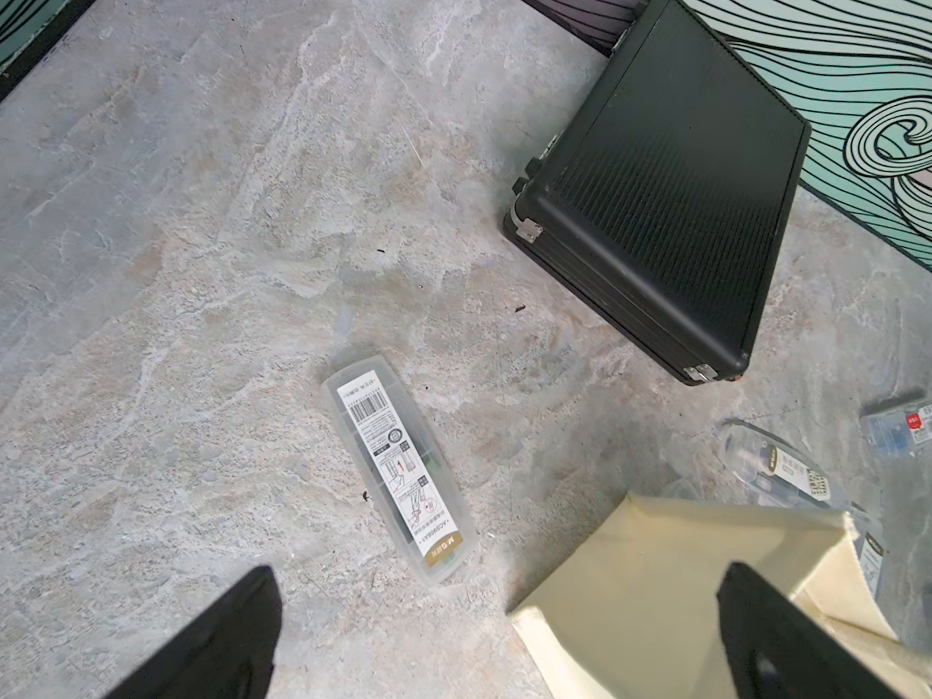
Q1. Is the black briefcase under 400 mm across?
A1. yes

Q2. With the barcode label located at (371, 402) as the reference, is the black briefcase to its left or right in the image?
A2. right

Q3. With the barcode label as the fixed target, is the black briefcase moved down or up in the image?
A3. down

